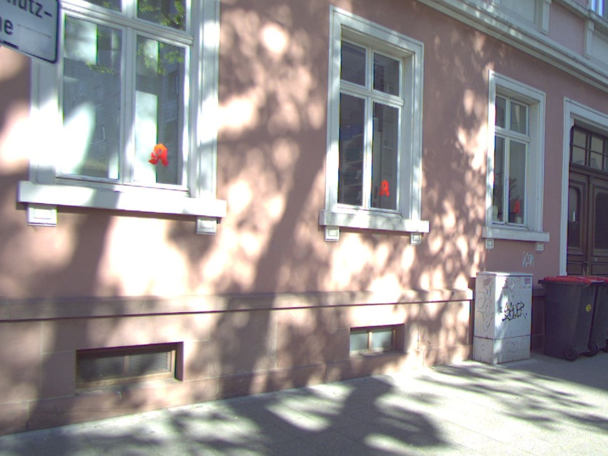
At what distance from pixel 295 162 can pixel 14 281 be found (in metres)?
2.45

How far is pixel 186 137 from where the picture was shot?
15.9ft

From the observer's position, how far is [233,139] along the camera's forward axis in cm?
488

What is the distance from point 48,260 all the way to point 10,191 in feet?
1.65

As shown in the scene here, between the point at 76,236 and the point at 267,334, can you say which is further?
the point at 267,334

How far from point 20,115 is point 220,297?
1.88m

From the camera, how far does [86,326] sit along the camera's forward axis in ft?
13.6

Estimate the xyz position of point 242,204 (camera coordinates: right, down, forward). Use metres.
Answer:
(-0.53, -0.20, 4.94)

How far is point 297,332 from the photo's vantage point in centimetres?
511

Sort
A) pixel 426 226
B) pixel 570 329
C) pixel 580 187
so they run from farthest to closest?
pixel 580 187
pixel 570 329
pixel 426 226

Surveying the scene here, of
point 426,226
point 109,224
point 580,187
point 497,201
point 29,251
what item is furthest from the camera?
point 580,187

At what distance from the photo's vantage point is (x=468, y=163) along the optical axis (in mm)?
6594

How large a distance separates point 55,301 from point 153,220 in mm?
894

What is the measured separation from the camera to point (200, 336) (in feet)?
15.1

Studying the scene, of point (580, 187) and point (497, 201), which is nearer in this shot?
point (497, 201)

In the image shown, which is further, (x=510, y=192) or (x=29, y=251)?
(x=510, y=192)

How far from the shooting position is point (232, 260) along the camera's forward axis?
487cm

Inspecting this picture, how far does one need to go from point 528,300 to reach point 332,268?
9.42ft

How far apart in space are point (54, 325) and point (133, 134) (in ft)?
5.10

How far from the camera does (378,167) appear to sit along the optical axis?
22.0ft

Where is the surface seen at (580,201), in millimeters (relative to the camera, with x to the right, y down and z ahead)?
(4636, -445, 8568)

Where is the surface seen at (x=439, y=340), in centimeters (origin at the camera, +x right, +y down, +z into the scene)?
(160, 127, 616)

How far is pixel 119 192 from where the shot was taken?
432cm
